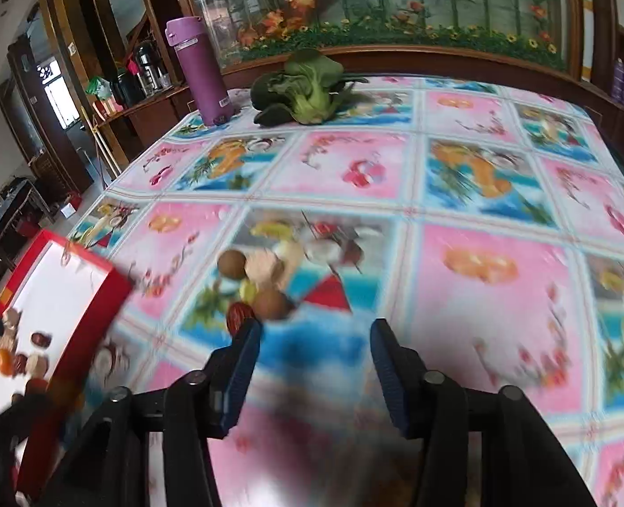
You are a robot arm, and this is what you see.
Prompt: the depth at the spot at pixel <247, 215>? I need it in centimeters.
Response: 23.7

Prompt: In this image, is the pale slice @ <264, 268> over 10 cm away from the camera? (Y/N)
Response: Y.

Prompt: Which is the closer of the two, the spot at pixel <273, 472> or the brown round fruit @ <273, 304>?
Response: spot at pixel <273, 472>

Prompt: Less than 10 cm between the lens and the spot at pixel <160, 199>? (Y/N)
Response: N.

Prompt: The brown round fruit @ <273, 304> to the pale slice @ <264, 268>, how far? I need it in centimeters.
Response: 2.8

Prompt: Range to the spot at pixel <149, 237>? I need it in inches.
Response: 9.9

